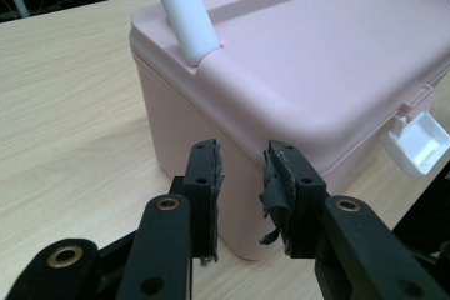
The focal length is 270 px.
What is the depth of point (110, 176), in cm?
26.3
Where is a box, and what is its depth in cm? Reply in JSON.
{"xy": [324, 69], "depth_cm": 11.9}
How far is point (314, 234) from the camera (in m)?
0.08
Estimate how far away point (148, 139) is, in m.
0.30
